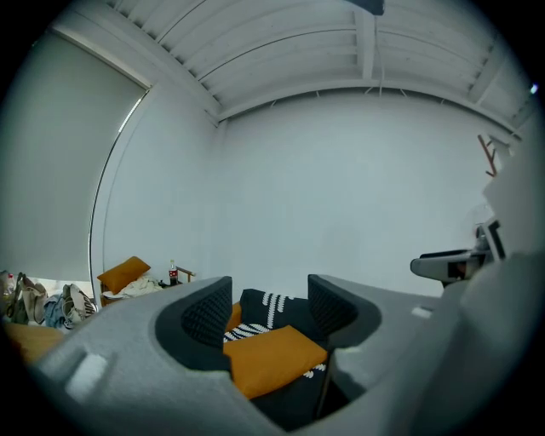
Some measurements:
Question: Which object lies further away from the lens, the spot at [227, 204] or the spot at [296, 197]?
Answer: the spot at [227, 204]

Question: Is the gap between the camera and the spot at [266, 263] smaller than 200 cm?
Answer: yes

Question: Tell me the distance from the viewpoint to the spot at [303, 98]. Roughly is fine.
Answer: 121 cm

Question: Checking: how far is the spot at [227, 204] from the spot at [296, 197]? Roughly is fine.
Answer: 72 cm

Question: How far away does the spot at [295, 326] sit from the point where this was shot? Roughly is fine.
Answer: 76 cm

